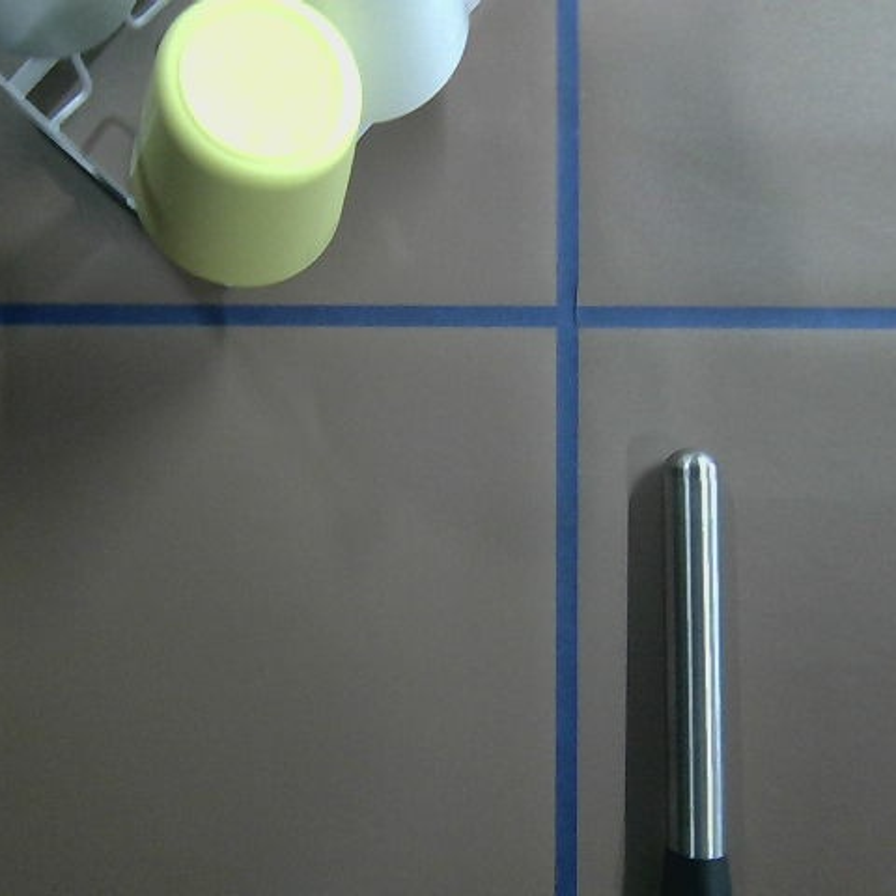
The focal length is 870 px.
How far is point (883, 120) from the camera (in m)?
0.391
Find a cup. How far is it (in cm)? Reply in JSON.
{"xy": [251, 112], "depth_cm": 23.7}
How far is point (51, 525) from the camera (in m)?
0.392
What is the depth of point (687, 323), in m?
0.392
